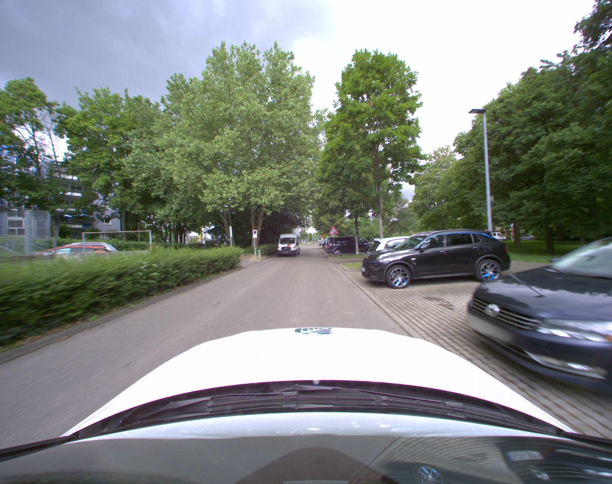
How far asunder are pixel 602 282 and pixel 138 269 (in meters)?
7.69

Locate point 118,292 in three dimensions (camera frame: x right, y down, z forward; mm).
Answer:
(-4291, 1142, 5117)

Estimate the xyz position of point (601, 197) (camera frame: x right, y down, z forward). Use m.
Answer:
(14.36, -2.08, 11.32)

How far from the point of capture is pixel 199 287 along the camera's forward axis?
26.5 ft

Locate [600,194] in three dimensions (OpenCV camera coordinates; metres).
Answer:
(14.46, -2.27, 11.40)

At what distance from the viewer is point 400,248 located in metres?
7.52

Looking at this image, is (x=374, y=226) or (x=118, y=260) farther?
(x=374, y=226)

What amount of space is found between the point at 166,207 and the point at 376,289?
1150 inches

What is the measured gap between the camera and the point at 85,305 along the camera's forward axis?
4.22m

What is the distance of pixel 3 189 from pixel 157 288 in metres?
34.4

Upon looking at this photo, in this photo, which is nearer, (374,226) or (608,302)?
(608,302)

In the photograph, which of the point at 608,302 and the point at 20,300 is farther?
the point at 20,300

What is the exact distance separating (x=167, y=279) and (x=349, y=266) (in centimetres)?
848

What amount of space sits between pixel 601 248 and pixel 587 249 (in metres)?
0.27

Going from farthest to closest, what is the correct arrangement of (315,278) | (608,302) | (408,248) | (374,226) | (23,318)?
(374,226) > (315,278) > (408,248) > (23,318) > (608,302)

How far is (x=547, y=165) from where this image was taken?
10.2m

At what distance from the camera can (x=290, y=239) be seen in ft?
82.3

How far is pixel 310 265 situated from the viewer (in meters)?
14.8

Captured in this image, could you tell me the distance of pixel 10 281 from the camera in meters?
3.21

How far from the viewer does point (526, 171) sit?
14.4 meters

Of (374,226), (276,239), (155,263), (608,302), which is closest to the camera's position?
(608,302)

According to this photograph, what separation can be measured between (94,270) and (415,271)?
25.4 ft

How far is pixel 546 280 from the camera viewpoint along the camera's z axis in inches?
106
